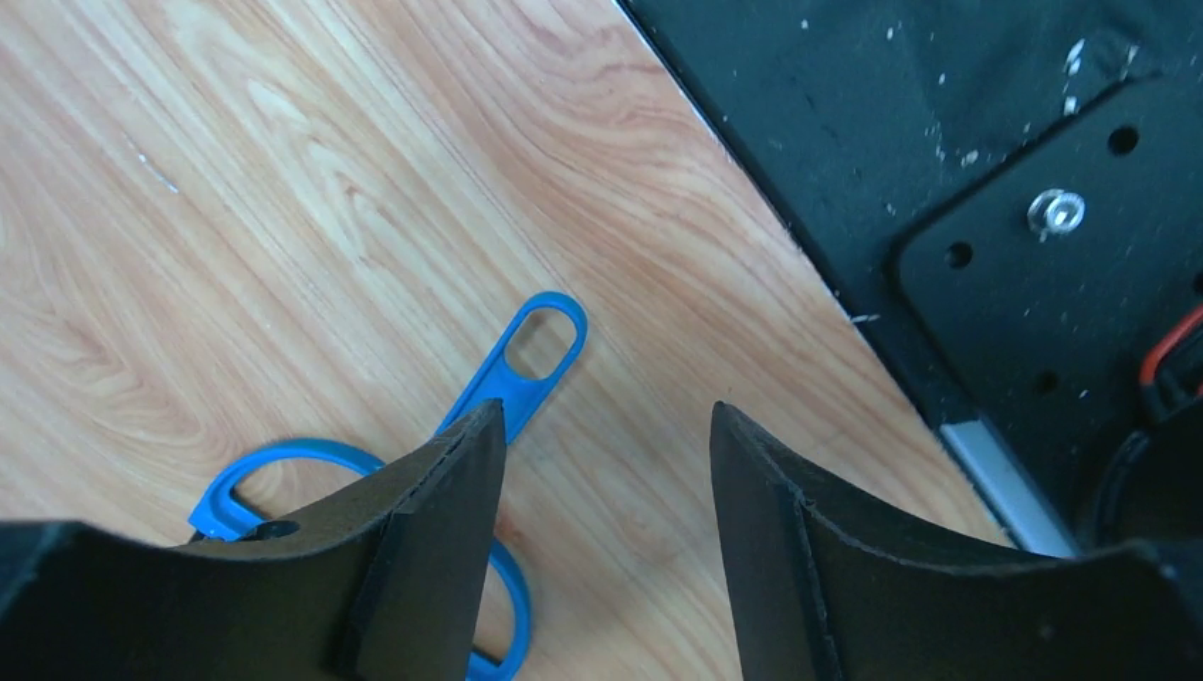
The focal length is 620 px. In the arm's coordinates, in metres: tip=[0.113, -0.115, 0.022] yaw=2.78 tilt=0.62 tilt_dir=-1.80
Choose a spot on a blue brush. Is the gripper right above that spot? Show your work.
Blue brush: at (525, 348)
Spot straight below the gripper: (614, 390)
Error right in the image ≈ -0.024 m
Error up in the image ≈ 0.011 m
Image right, in the arm's axes = (cos(yaw), sin(yaw)) = (cos(2.78), sin(2.78)) = (-0.935, 0.354)
Image up, in the arm's axes = (-sin(yaw), cos(yaw)) = (-0.354, -0.935)
Move = error right · image right + error up · image up = -0.024 · (-0.935, 0.354) + 0.011 · (-0.354, -0.935) = (0.019, -0.019) m
New position = tip + move = (0.113, -0.115) + (0.019, -0.019) = (0.132, -0.134) m
Length of the move = √(0.019² + (-0.019)²) = 0.027 m
Lined up (within 0.02 m)? 0.027 ≥ 0.02, so no
